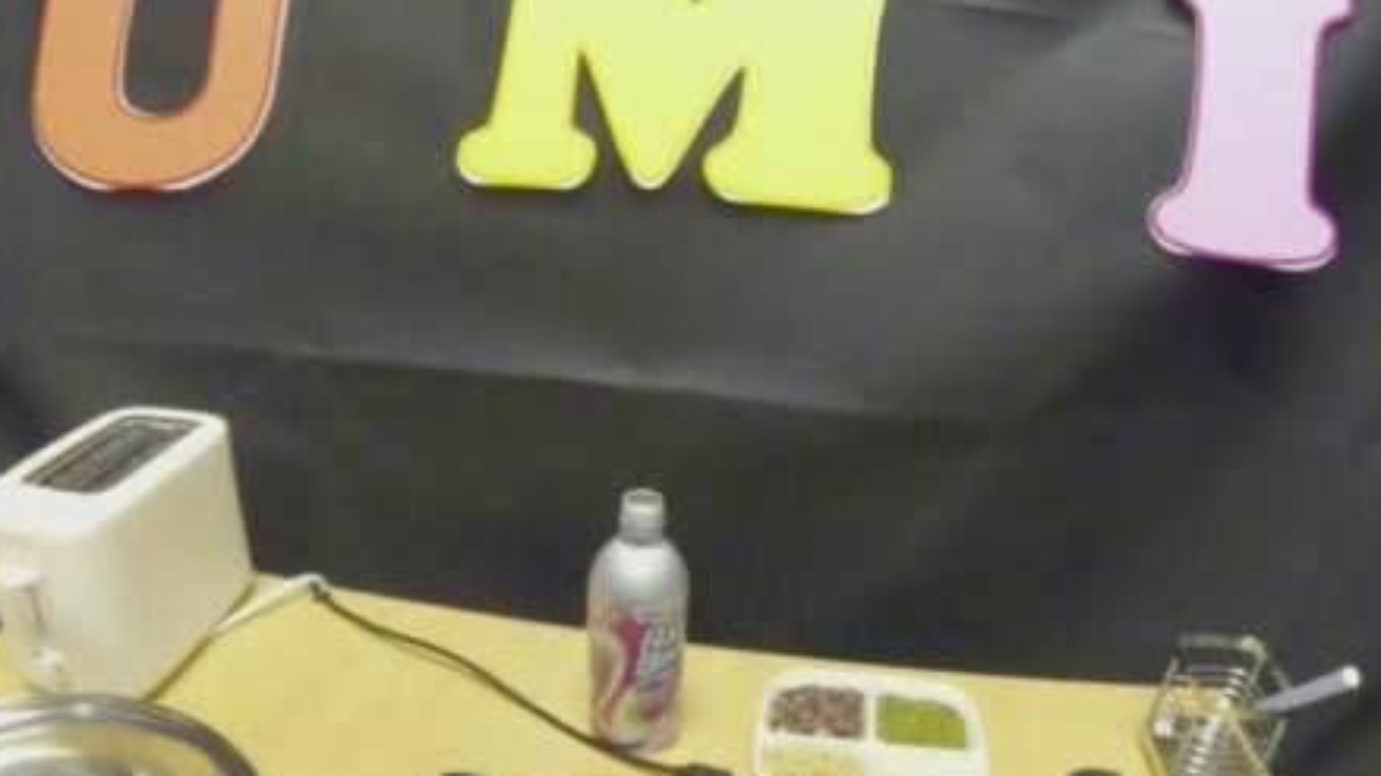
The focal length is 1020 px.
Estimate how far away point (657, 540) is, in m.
0.625
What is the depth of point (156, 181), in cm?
77.1
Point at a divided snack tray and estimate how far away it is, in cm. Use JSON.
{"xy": [862, 733], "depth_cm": 69.0}
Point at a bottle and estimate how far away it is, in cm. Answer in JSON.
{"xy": [638, 575], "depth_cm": 61.9}
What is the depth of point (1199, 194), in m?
0.779
